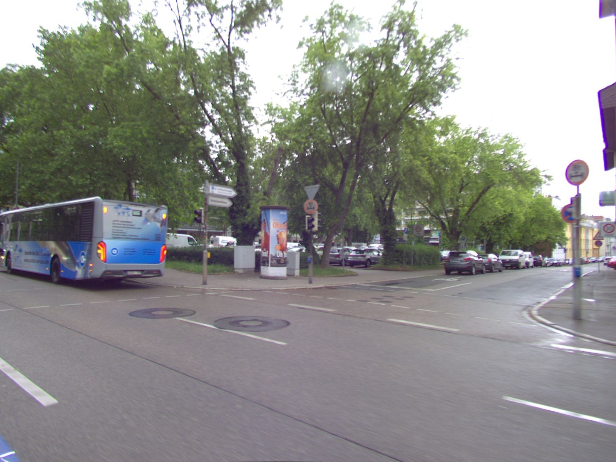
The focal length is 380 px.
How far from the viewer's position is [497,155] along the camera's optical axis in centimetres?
3653

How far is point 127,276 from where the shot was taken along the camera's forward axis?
459 inches

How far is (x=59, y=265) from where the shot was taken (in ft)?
43.0

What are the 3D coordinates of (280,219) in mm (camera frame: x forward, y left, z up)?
(17142, 1234, 488)

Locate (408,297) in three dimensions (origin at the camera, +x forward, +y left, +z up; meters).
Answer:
(12.71, -3.22, -2.09)

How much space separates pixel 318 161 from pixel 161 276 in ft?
41.6

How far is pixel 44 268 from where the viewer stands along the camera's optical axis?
546 inches

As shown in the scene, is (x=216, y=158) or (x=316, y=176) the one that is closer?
(x=216, y=158)

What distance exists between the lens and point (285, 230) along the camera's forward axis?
1738 centimetres

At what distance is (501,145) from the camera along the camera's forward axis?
1467 inches

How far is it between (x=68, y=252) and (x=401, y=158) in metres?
17.0

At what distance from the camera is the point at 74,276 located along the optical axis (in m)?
12.1

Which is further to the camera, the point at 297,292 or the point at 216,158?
the point at 216,158

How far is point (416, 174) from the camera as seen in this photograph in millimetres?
26714

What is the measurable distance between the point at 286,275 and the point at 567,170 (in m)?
11.3

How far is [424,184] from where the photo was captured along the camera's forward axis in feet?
97.5

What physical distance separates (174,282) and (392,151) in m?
14.6

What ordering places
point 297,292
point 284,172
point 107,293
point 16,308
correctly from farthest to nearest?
point 284,172
point 297,292
point 107,293
point 16,308

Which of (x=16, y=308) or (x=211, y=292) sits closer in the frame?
(x=16, y=308)

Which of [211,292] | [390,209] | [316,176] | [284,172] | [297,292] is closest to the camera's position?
[211,292]

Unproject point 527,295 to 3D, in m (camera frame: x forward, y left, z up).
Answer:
(14.81, -8.06, -2.32)

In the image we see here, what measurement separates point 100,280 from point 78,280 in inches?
38.2

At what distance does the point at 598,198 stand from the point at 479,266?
1959 centimetres
